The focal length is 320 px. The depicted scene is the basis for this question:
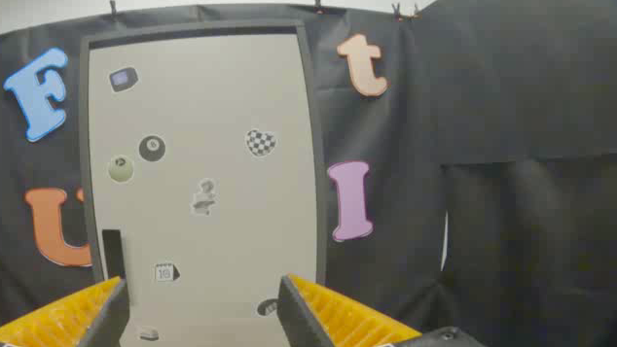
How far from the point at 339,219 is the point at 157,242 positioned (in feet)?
2.950

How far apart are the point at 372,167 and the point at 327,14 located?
0.737 m

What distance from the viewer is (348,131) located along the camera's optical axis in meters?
1.268

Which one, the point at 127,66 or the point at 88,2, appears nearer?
the point at 127,66

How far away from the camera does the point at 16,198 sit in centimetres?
78.8

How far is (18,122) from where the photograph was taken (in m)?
0.763

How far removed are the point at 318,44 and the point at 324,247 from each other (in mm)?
979

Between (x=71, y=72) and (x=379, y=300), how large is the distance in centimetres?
166.8

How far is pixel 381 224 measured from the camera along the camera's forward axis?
1.330m

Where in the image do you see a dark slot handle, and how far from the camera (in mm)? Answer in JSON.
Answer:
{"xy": [113, 255], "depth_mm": 420}

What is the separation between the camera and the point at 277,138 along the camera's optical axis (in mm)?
488

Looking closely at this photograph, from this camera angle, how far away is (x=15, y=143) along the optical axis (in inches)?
29.94

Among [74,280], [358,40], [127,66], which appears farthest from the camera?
[358,40]

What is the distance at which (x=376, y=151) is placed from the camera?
1281mm

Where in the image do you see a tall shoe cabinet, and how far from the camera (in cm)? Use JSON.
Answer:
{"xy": [203, 213], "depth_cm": 46.1}

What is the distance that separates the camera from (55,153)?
80.8 cm

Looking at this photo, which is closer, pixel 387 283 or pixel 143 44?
pixel 143 44

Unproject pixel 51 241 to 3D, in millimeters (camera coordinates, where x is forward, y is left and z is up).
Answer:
(811, 859, -290)

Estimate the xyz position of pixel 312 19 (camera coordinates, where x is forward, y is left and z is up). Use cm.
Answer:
(115.9, -6.5, 69.8)
